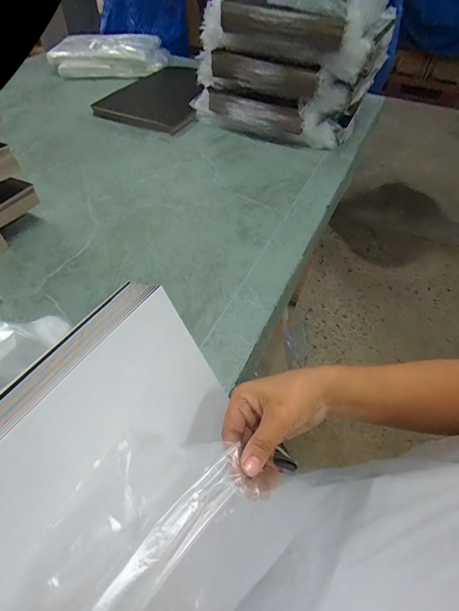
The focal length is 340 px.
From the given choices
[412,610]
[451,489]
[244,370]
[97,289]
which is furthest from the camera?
[97,289]

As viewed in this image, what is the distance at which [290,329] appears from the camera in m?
0.937

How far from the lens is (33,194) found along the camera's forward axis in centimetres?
57.6

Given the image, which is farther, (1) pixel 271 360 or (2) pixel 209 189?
(1) pixel 271 360

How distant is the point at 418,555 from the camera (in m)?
0.222

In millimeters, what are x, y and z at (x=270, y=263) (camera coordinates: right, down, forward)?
(68, -70, 557)

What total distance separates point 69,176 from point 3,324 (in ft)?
1.556

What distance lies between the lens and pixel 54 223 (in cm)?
61.6

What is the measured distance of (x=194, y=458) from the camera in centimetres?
30.3

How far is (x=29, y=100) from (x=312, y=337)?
130.4cm

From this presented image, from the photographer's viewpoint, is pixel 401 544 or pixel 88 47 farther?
pixel 88 47

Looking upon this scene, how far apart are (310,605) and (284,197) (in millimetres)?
613

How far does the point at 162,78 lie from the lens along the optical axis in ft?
3.569

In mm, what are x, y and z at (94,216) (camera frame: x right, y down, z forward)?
(-253, -167, 632)

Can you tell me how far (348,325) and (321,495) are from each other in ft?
4.191

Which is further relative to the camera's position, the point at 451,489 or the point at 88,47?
the point at 88,47

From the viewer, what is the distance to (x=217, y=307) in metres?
0.492

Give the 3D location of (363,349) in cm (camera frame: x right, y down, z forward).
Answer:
(59.4, 19.4, 149.3)

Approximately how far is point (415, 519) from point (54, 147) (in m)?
0.964

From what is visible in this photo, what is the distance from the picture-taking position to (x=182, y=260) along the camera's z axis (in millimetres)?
553

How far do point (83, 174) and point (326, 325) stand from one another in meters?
1.175

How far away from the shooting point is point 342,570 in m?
0.277

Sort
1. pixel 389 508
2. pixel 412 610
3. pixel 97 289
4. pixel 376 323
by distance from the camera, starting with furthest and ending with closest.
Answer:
pixel 376 323 → pixel 97 289 → pixel 389 508 → pixel 412 610
